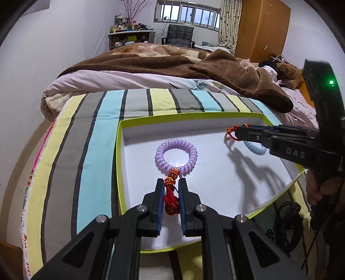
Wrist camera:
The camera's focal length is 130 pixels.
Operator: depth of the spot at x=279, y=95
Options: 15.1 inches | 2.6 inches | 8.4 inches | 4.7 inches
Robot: 15.1 inches
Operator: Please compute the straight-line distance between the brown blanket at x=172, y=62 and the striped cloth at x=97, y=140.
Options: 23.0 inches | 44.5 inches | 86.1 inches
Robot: 23.0 inches
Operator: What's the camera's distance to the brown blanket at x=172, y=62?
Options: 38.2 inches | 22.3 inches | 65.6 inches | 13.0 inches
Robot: 22.3 inches
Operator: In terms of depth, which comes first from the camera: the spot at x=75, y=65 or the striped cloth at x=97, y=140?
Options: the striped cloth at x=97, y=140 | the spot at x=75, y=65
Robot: the striped cloth at x=97, y=140
